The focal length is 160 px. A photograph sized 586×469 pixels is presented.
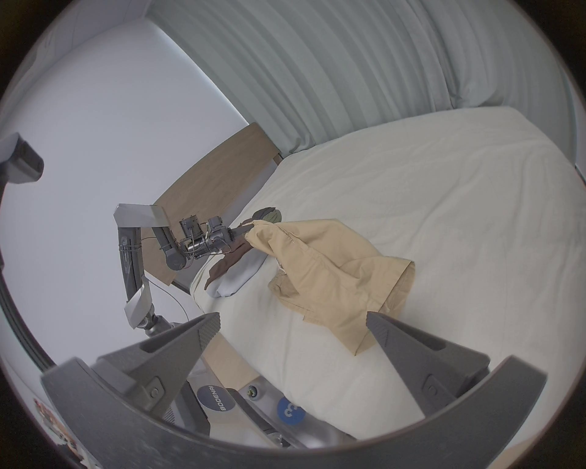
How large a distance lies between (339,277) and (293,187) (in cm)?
70.3

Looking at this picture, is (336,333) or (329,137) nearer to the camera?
(336,333)

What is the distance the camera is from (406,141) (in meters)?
0.588

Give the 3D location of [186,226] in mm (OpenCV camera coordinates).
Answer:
(-304, -24, 400)

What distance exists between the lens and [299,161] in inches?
46.50

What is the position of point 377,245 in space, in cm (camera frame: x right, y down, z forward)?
(21.6, 2.7, 37.3)

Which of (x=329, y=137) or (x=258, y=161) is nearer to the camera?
(x=329, y=137)

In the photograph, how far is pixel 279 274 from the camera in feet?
1.666

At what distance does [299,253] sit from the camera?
16.41 inches

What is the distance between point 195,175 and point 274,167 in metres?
0.785

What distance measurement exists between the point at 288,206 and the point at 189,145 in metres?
0.974

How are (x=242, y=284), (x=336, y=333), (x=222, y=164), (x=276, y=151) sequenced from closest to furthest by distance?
(x=336, y=333) → (x=242, y=284) → (x=222, y=164) → (x=276, y=151)

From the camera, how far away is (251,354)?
37.3cm

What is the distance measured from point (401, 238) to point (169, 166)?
1.368 metres

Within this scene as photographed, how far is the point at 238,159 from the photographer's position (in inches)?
47.17

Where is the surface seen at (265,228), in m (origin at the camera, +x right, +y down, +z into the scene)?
(-0.081, -0.018, 0.463)

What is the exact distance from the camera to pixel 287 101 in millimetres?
1072

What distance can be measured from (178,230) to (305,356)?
3.310ft

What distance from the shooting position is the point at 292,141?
4.379 feet

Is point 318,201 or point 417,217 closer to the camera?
point 417,217

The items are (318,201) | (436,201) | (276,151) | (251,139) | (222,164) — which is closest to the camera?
(436,201)

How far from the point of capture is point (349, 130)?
1.081 metres

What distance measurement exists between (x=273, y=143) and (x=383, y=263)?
4.972 ft
